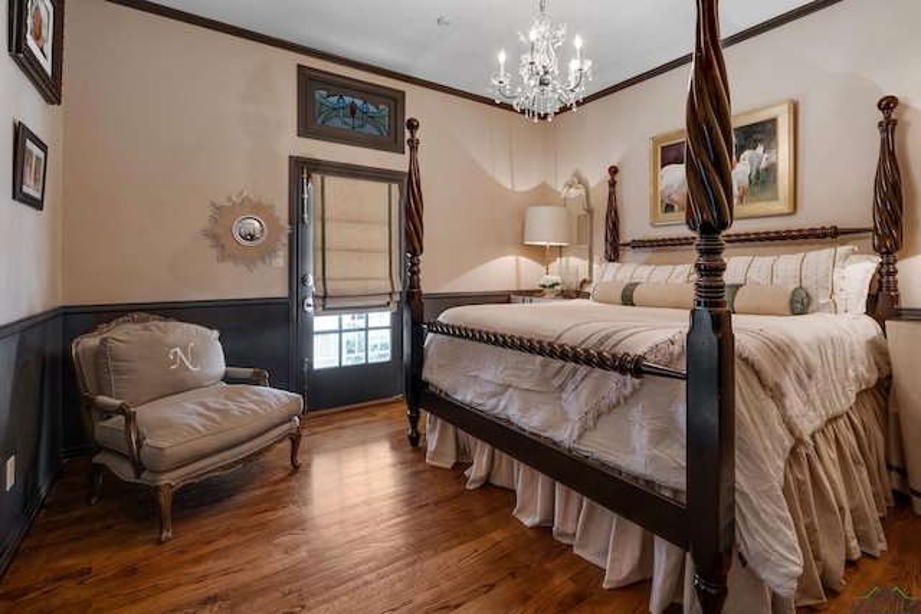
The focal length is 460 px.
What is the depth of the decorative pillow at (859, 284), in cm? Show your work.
Opposite edges: (861, 254), (844, 313)
Actual span ~ 33.6 cm
Span in pixels = sqrt((861 - 844)**2 + (313 - 254)**2) = 61 px
Depth = focal length * actual span / span in pixels = 460 * 33.6 / 61 = 253.4 cm
